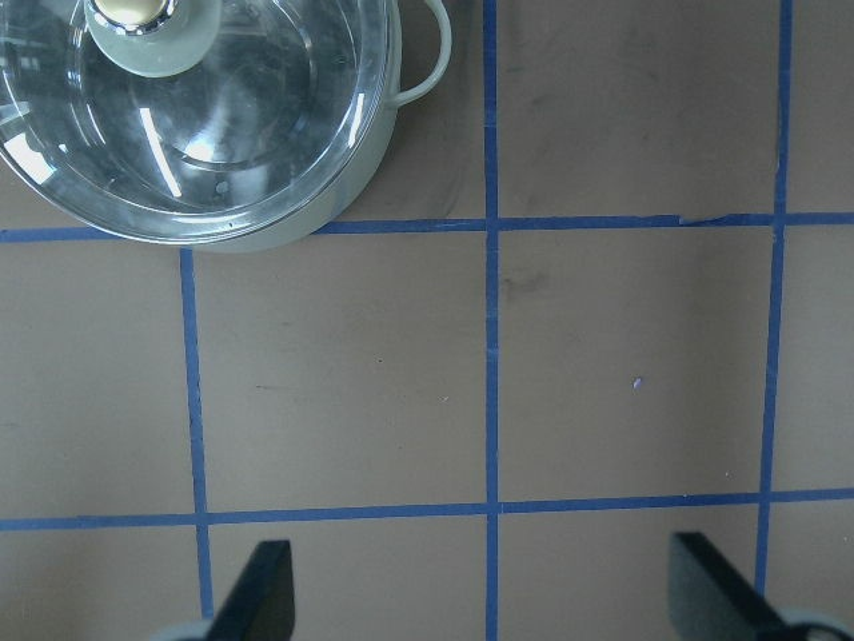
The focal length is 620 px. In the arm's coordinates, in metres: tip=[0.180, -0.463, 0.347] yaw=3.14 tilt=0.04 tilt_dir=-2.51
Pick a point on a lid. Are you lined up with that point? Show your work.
Lid: pixel (162, 146)
Where the gripper would land: (432, 362)
Error right in the image ≈ -0.165 m
Error up in the image ≈ 0.153 m
Image right, in the arm's axes = (cos(yaw), sin(yaw)) = (cos(3.14), sin(3.14)) = (-1.000, 0.002)
Image up, in the arm's axes = (-sin(yaw), cos(yaw)) = (-0.002, -1.000)
Move = error right × image right + error up × image up = -0.165 × (-1.000, 0.002) + 0.153 × (-0.002, -1.000) = (0.165, -0.153) m
New position = tip + move = (0.180, -0.463) + (0.165, -0.153) = (0.345, -0.616) m
Length of the move = √(0.165² + (-0.153)²) = 0.225 m
Lined up (within 0.02 m)? 0.225 ≥ 0.02, so no
